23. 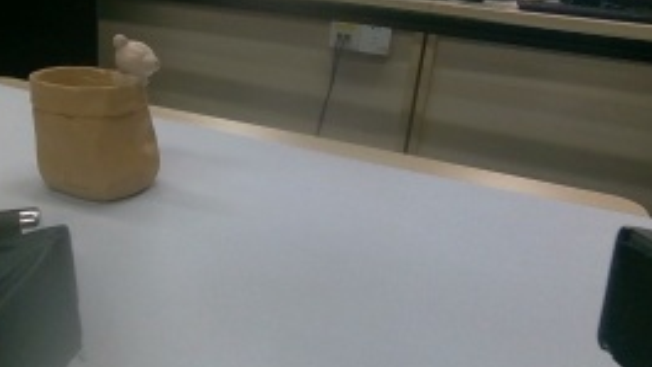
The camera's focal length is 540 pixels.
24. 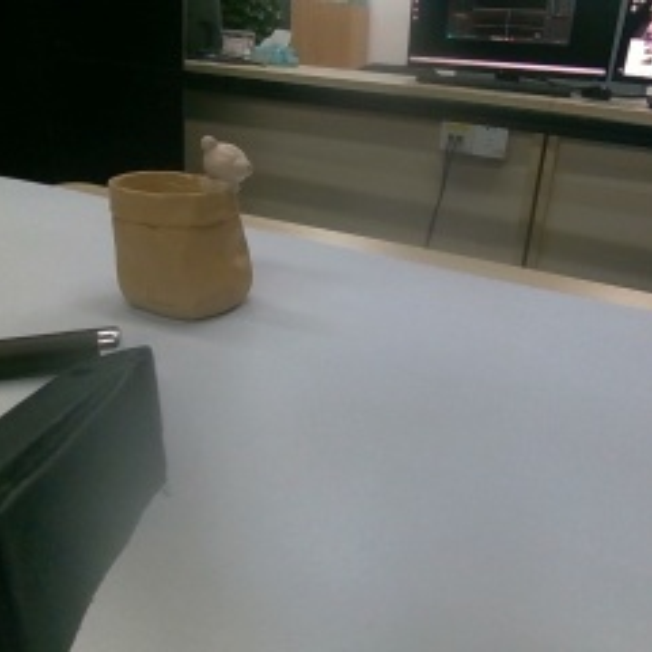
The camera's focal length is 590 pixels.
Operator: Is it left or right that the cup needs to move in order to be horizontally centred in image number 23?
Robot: right
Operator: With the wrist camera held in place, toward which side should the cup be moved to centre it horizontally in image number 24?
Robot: right
